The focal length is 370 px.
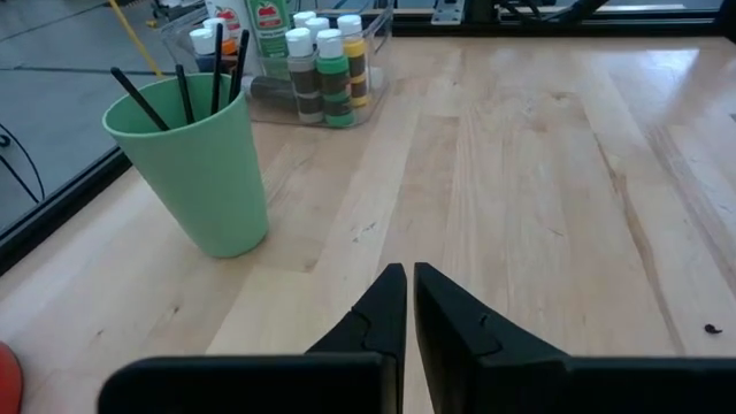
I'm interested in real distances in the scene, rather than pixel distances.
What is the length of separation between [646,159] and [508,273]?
0.670ft

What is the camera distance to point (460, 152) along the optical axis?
14.85 inches

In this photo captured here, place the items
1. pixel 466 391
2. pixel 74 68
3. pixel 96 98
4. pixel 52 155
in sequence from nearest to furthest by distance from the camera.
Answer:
pixel 466 391, pixel 52 155, pixel 96 98, pixel 74 68

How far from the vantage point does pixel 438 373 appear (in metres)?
0.08

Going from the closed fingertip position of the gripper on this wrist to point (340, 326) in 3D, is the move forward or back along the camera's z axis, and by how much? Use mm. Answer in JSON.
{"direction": "back", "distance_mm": 41}

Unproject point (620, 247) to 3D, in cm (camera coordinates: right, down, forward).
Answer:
(18.4, 2.7, 27.2)

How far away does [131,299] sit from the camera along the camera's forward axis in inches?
10.70

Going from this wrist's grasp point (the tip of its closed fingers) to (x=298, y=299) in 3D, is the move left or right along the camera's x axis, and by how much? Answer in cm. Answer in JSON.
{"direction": "left", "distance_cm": 6.1}

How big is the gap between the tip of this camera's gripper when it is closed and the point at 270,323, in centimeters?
16.8

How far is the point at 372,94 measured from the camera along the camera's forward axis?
0.43 meters

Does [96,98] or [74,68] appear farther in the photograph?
[74,68]

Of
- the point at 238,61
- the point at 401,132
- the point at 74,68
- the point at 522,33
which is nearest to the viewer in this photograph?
the point at 238,61

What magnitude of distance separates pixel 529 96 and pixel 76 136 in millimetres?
2683

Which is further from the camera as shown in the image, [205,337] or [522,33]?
[522,33]

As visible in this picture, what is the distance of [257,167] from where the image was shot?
27.5 cm

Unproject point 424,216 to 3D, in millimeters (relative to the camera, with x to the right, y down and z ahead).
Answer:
(45, 5, 312)

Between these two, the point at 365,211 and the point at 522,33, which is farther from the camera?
the point at 522,33

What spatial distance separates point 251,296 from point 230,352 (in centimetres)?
4.3

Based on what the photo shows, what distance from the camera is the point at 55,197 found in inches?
13.86

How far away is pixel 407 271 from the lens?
27.0 cm

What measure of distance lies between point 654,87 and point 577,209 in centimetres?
27.1

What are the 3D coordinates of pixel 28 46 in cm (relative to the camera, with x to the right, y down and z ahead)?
(-338.6, -162.5, 365.2)

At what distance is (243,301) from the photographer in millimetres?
262

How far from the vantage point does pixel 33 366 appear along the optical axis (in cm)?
23.8

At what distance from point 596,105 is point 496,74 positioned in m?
0.14

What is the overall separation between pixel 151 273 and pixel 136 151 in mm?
121

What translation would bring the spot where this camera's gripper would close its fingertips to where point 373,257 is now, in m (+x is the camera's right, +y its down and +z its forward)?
(-0.009, 0.016, 0.174)
